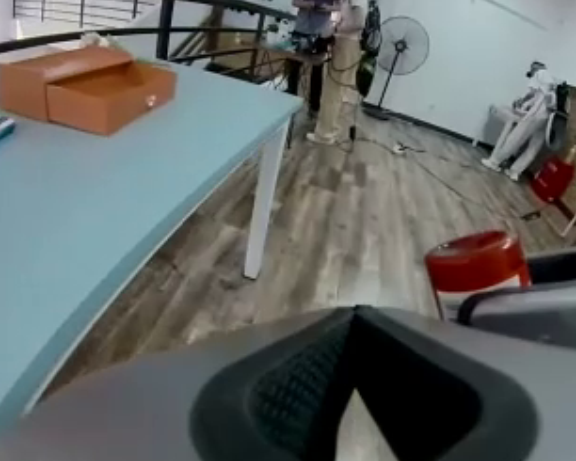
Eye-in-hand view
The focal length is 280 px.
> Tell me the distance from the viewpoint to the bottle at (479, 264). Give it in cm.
10.0 cm
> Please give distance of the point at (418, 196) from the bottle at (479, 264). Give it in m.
2.122 m
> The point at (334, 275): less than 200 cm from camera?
Yes
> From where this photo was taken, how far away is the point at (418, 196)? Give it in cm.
199.7 cm
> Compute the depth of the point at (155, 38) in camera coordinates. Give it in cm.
129.1 cm
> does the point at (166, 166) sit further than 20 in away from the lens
No
